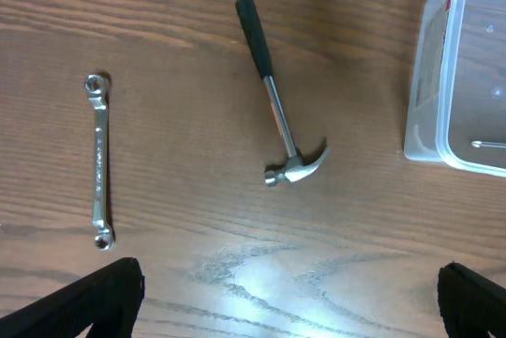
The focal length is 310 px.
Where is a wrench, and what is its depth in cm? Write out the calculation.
Position in the image: (96, 84)
Edge pixels: (96, 75), (102, 249)
Apparent span = sqrt((102 - 96)**2 + (249 - 75)**2) = 174 px
Actual span ~ 16.6 cm
Depth = focal length * actual span / apparent span = 310 * 16.6 / 174 = 29.6 cm
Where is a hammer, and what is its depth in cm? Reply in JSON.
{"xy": [294, 170], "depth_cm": 28.4}
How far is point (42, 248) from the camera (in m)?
0.290
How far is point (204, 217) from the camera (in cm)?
29.3
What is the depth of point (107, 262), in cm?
29.0
